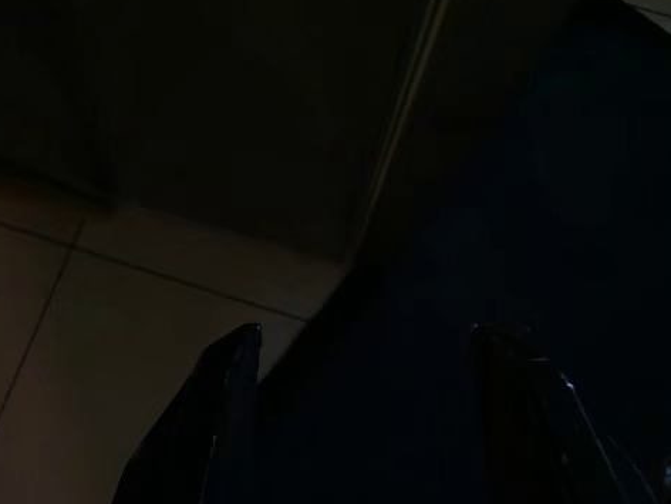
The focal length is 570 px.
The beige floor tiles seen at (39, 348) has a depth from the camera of 665 millimeters.
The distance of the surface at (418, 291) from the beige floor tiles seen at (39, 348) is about 462 millimeters.
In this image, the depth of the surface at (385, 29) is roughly 269 millimeters.
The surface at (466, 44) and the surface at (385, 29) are 38 millimeters apart.
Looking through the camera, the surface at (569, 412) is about 78 millimeters away.
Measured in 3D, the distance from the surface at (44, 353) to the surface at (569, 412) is 706 millimeters.
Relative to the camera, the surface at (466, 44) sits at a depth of 264 millimeters.
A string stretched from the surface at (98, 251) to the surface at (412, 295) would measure 392 millimeters.
